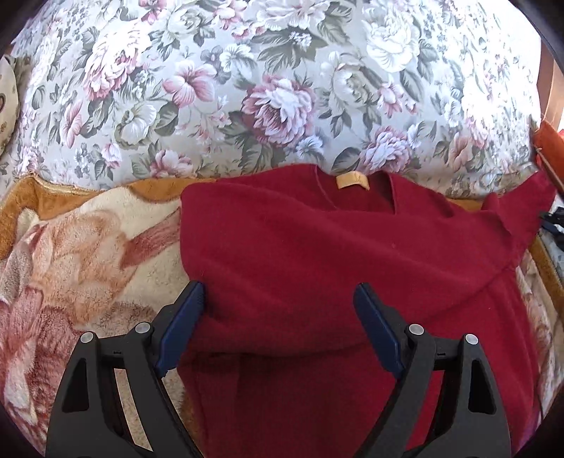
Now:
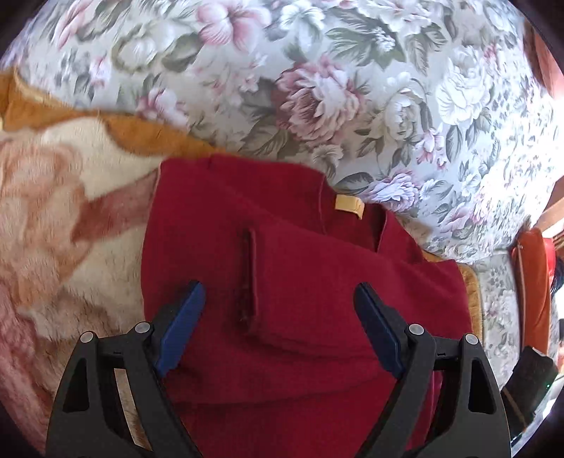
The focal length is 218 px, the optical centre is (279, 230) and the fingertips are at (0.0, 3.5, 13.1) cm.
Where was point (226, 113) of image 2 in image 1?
[218, 149]
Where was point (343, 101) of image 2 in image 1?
[296, 100]
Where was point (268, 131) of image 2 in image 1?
[255, 150]
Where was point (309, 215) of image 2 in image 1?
[317, 200]
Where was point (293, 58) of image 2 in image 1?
[244, 88]
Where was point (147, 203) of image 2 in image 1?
[176, 228]
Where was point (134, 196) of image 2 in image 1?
[165, 227]
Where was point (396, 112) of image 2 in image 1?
[343, 86]
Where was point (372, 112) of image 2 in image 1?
[324, 96]
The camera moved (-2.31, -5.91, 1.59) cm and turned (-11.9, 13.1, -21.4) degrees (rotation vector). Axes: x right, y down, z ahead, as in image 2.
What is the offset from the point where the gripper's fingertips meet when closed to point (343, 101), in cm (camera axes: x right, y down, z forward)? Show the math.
Same point in image 1: (296, 100)
Lens distortion: significant, but it mostly cancels in the depth
With the camera's turn undone = (296, 100) rotated by (11.9, -13.1, 21.4) degrees = (308, 42)
Disparity in y = 42 - 101 = -59 px
Pixels from centre = 42 - 230 = -188 px
Depth = (focal length * move down - pixels from centre * move ahead) / disparity = (218 * (-5.91) - (-188) * 1.59) / (-59) = (-1288.38 - (-298.92)) / (-59) = -989.46 / (-59) = 16.8 cm
Right of the camera: about 5.8 cm
Down from the camera: about -11.8 cm
From the fingertips = (right, down, depth) - fingertips = (5.8, -11.8, 16.8) - (0.0, 3.5, 13.1) = (5.8, -15.3, 3.7) cm
Between the fingers? no
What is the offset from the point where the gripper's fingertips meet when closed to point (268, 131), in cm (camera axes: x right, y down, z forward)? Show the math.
Same point in image 1: (255, 150)
Lens distortion: small
With the camera's turn undone = (255, 150) rotated by (11.9, -13.1, 21.4) degrees = (243, 76)
Disparity in y = 76 - 131 = -55 px
Pixels from centre = 76 - 230 = -154 px
Depth = (focal length * move down - pixels from centre * move ahead) / disparity = (218 * (-5.91) - (-154) * 1.59) / (-55) = (-1288.38 - (-244.86)) / (-55) = -1043.52 / (-55) = 19.0 cm
Right of the camera: about -1.0 cm
Down from the camera: about -9.3 cm
From the fingertips = (right, down, depth) - fingertips = (-1.0, -9.3, 19.0) - (0.0, 3.5, 13.1) = (-1.0, -12.8, 5.9) cm
Between the fingers? no
